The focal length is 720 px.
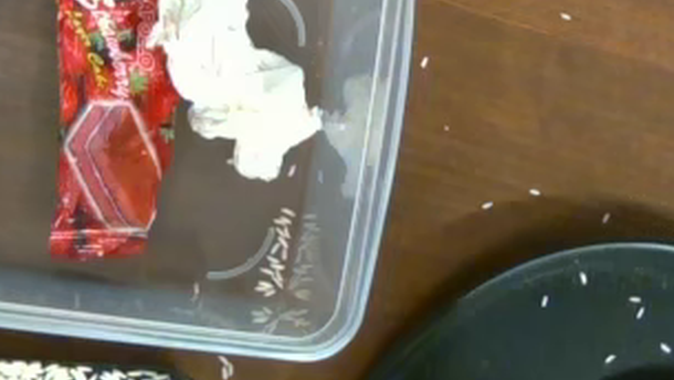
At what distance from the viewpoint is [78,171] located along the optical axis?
0.317 m

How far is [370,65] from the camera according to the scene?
0.895ft

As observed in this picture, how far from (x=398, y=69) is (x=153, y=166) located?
12.9 centimetres

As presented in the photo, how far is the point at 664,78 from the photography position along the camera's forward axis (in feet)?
1.322

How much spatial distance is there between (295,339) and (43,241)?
141 millimetres

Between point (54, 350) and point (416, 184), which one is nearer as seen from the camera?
point (54, 350)

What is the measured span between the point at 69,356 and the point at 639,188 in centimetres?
30.3

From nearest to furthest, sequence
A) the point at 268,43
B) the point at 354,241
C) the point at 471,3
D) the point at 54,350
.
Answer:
the point at 354,241
the point at 54,350
the point at 268,43
the point at 471,3

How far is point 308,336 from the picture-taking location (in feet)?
0.822

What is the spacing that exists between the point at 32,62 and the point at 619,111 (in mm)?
305

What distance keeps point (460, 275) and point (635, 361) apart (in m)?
0.105

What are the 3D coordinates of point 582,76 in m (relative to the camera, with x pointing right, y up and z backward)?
(0.134, 0.063, -0.391)

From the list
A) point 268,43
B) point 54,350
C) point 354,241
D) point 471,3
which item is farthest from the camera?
point 471,3

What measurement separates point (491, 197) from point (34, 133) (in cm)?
22.5

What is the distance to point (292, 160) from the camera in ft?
1.145

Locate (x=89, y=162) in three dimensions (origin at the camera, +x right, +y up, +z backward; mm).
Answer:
(-110, 12, -319)

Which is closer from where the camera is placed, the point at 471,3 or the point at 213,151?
the point at 213,151

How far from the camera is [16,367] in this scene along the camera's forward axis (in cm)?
31.3

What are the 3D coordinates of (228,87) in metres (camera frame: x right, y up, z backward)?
(-0.049, 0.047, -0.323)

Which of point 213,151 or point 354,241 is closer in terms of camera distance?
point 354,241

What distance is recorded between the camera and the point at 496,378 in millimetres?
359

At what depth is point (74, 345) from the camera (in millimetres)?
320

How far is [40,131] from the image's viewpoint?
326 mm
